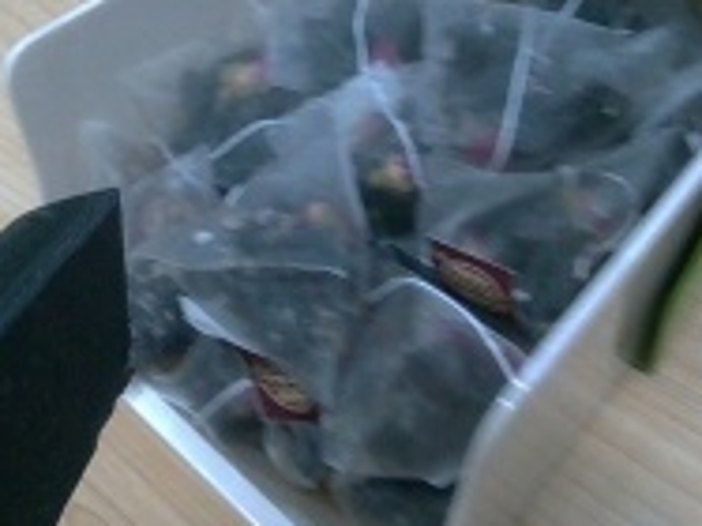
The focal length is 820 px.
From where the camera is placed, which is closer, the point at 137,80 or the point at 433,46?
the point at 433,46

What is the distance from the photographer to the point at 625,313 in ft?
0.56

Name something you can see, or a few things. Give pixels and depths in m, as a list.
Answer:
- white box [88, 39]: 0.196 m

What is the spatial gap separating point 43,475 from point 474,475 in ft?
0.24

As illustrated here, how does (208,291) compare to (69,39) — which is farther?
(69,39)

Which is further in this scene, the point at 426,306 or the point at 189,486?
the point at 189,486

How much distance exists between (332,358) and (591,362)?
0.05 meters

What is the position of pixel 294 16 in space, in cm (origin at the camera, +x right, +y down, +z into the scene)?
(-1.6, -6.8, 22.1)

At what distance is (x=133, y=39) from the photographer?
205mm

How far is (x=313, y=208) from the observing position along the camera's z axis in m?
0.17

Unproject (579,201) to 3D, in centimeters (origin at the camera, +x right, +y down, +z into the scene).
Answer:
(4.5, -1.2, 16.0)

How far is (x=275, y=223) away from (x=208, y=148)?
0.134 feet

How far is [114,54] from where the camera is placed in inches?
8.02

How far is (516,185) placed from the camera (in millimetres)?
161

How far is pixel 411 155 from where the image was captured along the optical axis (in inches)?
6.99

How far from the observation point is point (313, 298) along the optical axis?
166 mm

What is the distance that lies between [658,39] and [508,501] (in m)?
0.11

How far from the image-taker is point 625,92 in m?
0.16
